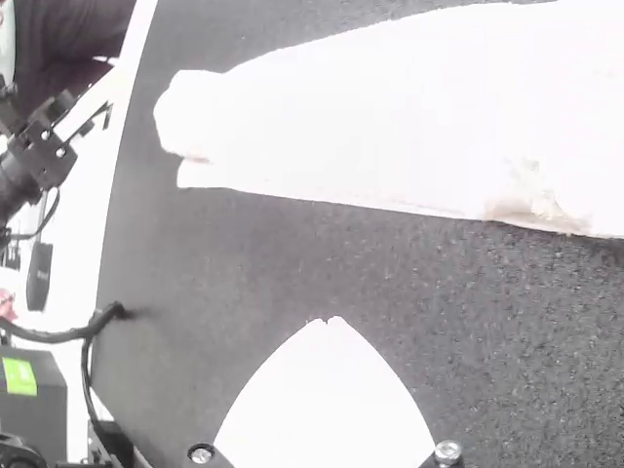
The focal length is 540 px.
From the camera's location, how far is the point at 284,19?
1.298ft

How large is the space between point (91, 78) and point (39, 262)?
44.1 centimetres

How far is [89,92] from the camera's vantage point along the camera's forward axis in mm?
419

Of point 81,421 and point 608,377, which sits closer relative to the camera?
point 608,377

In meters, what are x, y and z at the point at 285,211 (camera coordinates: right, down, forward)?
(-0.022, -0.022, 0.358)

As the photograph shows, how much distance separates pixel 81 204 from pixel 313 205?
646mm

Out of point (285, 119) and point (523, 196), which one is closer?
point (523, 196)

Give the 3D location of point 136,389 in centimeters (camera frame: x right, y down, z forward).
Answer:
(-19.9, 15.8, 53.8)

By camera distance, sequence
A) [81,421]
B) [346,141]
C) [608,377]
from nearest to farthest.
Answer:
[608,377], [346,141], [81,421]

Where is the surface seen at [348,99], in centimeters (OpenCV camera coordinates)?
(1.7, -8.2, 29.9)

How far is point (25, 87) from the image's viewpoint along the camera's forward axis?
0.949 meters

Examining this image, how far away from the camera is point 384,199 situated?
0.282m

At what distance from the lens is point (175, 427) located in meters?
0.454

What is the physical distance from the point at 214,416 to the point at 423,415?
0.210m

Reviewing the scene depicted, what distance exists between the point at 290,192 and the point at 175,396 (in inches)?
9.12

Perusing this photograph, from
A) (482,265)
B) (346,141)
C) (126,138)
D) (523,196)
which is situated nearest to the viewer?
(523,196)

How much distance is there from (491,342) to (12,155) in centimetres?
41.5

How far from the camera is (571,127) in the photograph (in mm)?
193

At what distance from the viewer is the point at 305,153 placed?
33.0 cm

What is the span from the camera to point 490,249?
0.231 meters

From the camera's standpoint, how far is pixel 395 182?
27.3 cm

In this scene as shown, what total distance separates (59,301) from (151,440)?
561mm

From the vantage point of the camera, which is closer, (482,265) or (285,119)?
(482,265)
